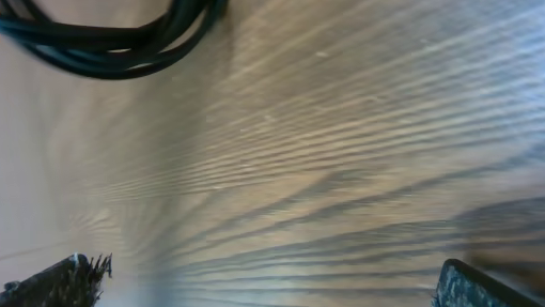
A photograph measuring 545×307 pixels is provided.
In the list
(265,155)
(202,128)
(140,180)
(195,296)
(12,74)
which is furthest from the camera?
(12,74)

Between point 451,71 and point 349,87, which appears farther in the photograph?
point 349,87

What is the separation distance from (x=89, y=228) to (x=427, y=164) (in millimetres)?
548

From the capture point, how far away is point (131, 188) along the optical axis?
343 millimetres

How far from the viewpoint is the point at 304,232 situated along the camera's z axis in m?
0.160

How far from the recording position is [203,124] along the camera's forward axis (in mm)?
216

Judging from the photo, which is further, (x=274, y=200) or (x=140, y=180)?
(x=140, y=180)

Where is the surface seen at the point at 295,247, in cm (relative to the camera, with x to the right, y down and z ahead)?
(1.1, 4.5, 16.7)

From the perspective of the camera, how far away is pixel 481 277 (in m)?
0.080

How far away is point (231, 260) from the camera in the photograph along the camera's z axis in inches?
8.48

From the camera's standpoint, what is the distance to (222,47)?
0.188 meters

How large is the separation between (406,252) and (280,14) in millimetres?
109

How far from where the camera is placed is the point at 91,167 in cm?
46.1

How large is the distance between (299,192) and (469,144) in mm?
76

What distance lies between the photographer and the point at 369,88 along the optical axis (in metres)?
0.123

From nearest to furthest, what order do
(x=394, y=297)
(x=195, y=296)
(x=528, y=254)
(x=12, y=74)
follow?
1. (x=528, y=254)
2. (x=394, y=297)
3. (x=195, y=296)
4. (x=12, y=74)

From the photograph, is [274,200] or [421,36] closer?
[421,36]

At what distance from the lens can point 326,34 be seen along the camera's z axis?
13.3cm

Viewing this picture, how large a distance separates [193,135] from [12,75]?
2.545ft

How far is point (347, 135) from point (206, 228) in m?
0.137

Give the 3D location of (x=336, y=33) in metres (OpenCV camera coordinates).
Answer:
(0.024, -0.045, 0.130)

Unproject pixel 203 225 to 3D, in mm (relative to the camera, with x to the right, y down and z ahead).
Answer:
(-47, 49, 236)

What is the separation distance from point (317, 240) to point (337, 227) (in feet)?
0.047
